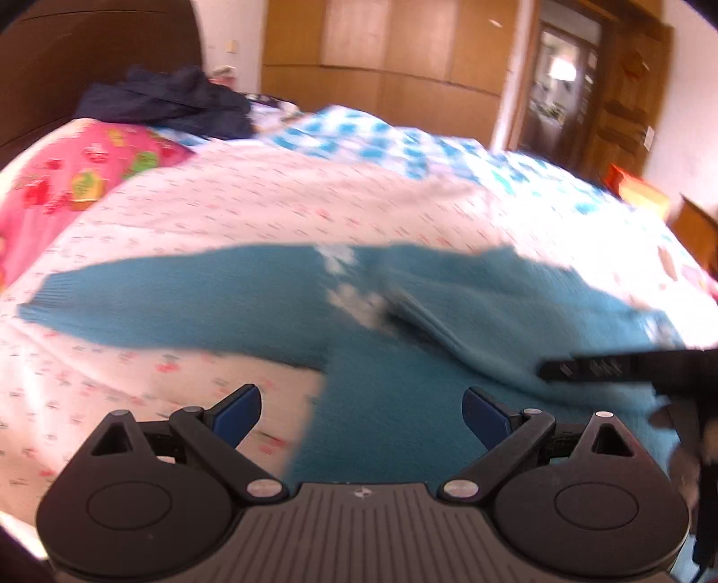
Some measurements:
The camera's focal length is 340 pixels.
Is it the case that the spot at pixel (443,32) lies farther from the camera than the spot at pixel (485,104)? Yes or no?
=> no
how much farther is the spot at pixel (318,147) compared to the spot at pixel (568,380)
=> Close to 52.5 centimeters.
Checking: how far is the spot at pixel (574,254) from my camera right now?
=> It's roughly 43.6 centimeters from the lens.
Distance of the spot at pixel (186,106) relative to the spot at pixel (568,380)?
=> They're about 81.9 centimeters apart.
